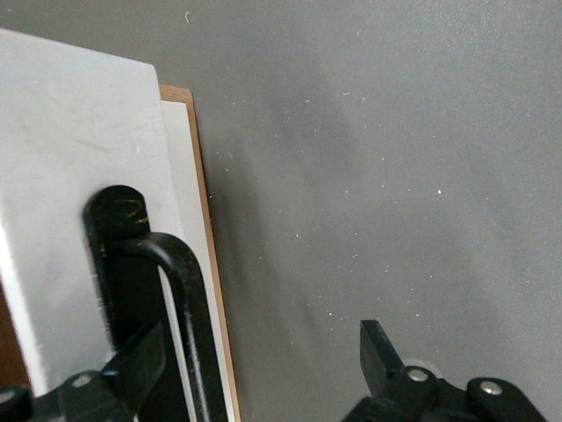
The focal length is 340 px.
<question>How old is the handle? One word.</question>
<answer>Unknown</answer>
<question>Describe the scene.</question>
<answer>A white panel with a brown edge and a black handle is on the left, seen against a plain grey surface dotted with small pale specks. Two black gripper fingers with metal screws reach in from the bottom edge, one of them close to the handle.</answer>
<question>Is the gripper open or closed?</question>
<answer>The gripper is open, with its two black fingers spread well apart.</answer>
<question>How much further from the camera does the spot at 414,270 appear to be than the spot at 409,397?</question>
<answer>Close to 15.8 cm.</answer>
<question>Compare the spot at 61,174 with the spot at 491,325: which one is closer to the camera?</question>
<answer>The spot at 61,174 is in front.</answer>
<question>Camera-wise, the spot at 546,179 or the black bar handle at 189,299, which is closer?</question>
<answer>Going with the black bar handle at 189,299.</answer>
